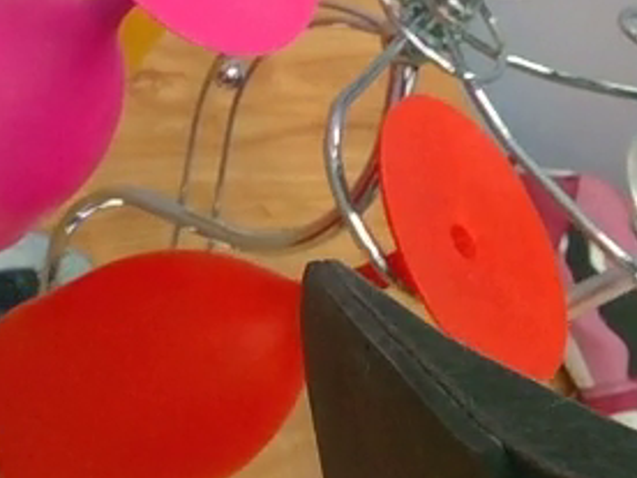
**Question:** When you look at this picture and think about how far things are from the camera, which would you say is nearer, point (580, 342) or point (428, 139)?
**Answer:** point (428, 139)

**Question:** Taking depth into account, what's the distance between point (580, 342) and point (497, 88)?
**Answer:** about 0.30 metres

**Question:** Distance from camera to point (33, 345): does it exceed 0.5 metres?
**Answer:** nope

**Question:** What is the distance between the camera and point (188, 259)?
**Answer:** about 0.30 metres

**Question:** What depth does the camera see point (497, 88) at?
**Answer:** about 1.01 metres

